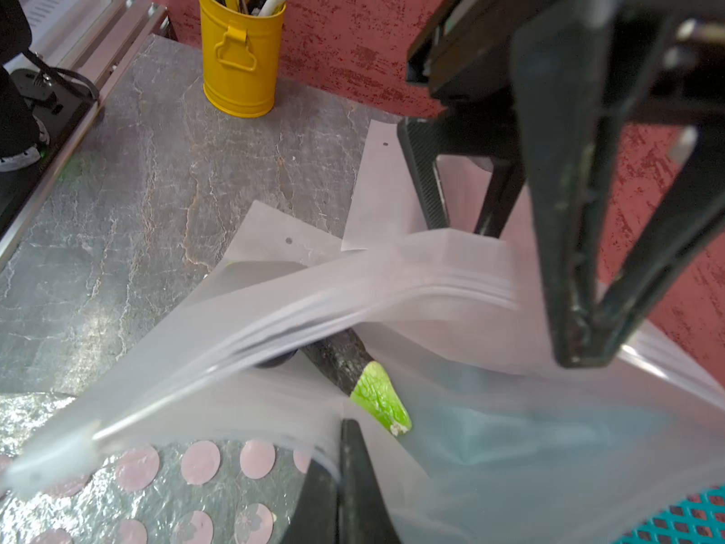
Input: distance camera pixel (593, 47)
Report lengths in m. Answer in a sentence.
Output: The depth is 0.050 m.
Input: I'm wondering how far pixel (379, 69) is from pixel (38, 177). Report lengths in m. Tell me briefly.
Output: Somewhere around 0.484 m.
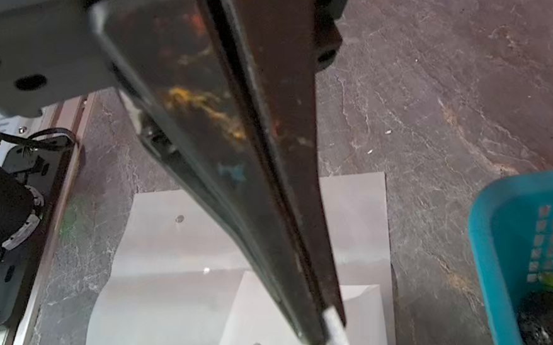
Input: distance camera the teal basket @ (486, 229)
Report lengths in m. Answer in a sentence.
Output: The depth is 0.232 m.
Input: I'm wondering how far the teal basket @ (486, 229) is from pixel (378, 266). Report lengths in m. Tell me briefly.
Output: Somewhere around 0.129 m.
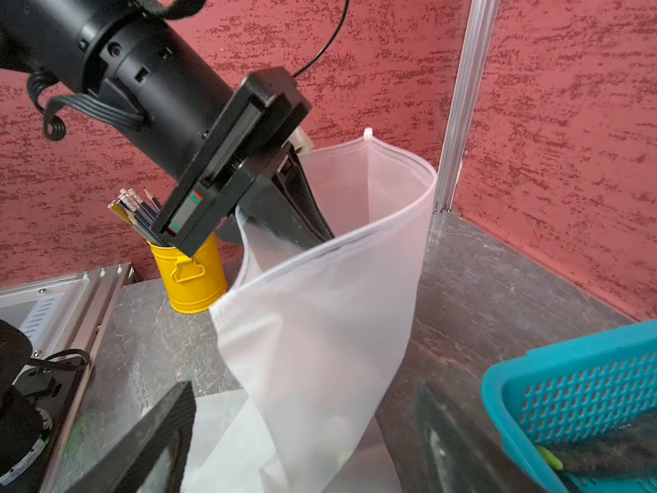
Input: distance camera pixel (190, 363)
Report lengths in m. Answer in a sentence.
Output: The depth is 0.346 m.
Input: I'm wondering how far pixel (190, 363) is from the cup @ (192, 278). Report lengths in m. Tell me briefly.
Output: Somewhere around 0.106 m.
